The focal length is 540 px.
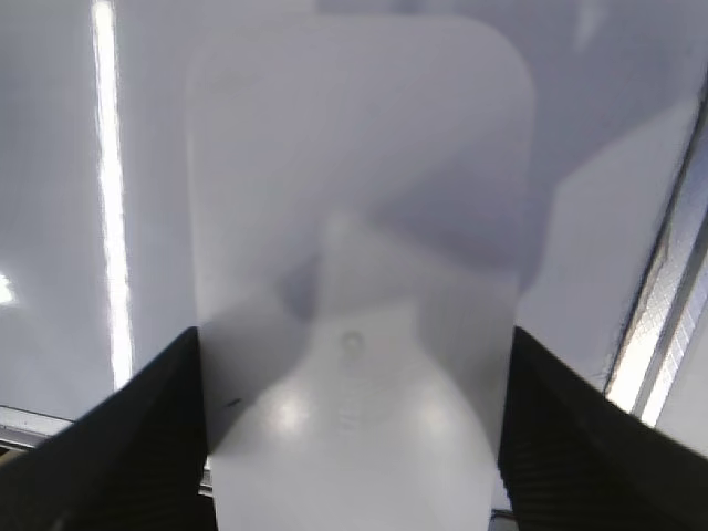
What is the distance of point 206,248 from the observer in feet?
0.33

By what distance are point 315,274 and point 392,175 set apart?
0.02 m

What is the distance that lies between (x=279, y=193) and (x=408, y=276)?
0.03 m

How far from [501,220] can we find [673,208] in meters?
0.08

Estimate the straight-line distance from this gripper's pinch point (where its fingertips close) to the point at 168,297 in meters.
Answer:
0.10

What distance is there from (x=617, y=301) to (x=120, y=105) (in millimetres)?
164

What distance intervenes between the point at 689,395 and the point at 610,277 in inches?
2.35

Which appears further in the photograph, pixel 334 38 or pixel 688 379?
pixel 688 379

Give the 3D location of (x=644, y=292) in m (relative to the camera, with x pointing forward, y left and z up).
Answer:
(0.164, -0.086, -0.014)

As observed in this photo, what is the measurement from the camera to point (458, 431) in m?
0.11

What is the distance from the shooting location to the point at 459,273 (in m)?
0.10

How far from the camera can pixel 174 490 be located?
0.301 feet

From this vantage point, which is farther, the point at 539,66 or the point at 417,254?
the point at 539,66

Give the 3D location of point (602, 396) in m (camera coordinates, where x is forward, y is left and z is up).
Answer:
(0.087, -0.039, -0.024)

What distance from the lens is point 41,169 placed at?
0.601 ft

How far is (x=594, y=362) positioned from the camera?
6.91 inches

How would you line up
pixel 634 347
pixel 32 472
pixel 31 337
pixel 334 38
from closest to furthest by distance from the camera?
pixel 32 472 → pixel 334 38 → pixel 634 347 → pixel 31 337

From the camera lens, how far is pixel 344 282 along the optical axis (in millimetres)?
99

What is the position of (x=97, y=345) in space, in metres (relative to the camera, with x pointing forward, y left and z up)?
(0.209, 0.099, -0.038)

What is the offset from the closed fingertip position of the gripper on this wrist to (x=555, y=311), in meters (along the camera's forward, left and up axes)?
(0.050, -0.064, 0.005)

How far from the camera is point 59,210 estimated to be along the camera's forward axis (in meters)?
0.19

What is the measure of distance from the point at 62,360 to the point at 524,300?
176mm

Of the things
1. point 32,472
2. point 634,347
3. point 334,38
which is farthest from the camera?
point 634,347

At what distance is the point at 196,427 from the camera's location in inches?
4.01

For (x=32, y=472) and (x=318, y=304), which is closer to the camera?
(x=32, y=472)

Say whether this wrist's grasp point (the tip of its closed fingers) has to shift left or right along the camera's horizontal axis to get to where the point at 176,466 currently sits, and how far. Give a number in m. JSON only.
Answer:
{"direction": "left", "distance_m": 0.029}

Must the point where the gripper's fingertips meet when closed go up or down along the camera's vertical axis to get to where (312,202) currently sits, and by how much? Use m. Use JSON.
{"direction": "up", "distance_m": 0.033}
